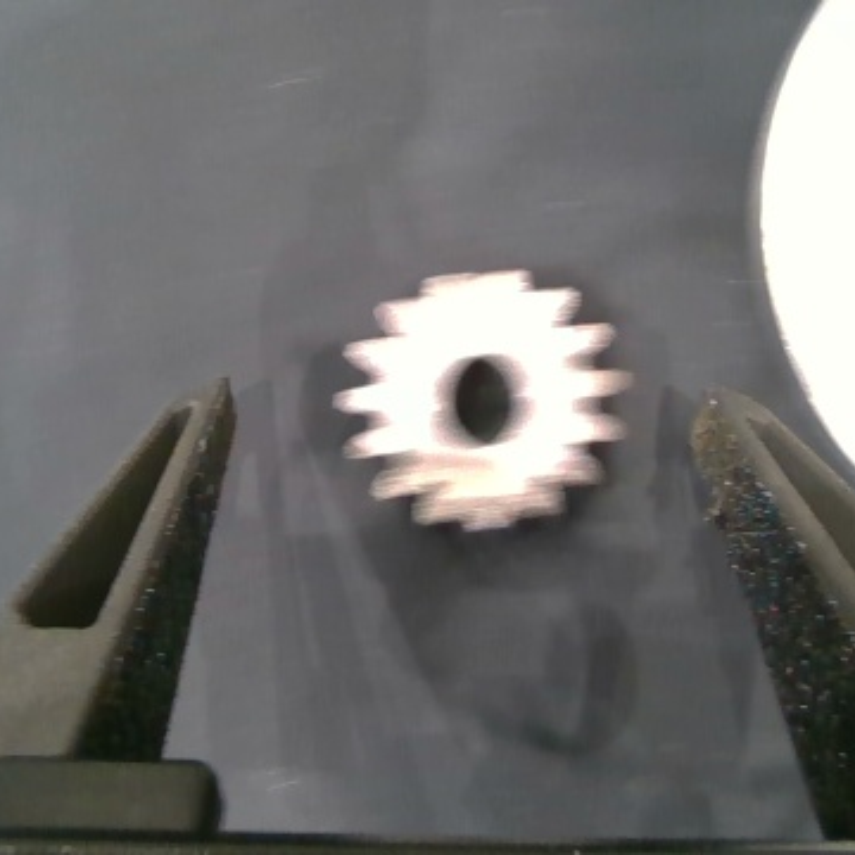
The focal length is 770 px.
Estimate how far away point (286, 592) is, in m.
0.155
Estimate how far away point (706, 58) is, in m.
0.141
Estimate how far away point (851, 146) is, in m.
0.135
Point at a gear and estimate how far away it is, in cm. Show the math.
Pixel: (480, 328)
Endpoints: (482, 274), (482, 528)
Size in pixels = 528 - 274 = 254 px
Actual size: about 4.7 cm
Distance from the camera = focal length * actual size / size in pixels = 770 * 4.7 / 254 = 14.2 cm
